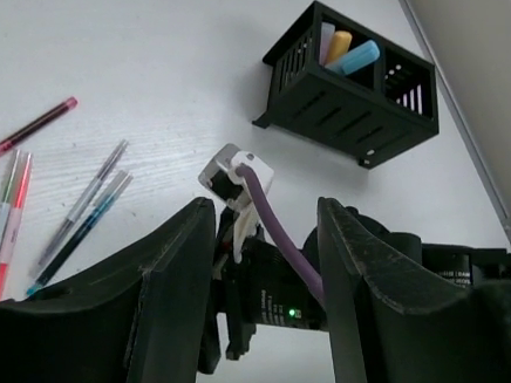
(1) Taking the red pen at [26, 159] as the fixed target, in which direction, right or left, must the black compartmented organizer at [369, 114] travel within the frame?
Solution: left
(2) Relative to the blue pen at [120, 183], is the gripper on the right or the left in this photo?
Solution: right
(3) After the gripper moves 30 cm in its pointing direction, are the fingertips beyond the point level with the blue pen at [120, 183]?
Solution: yes
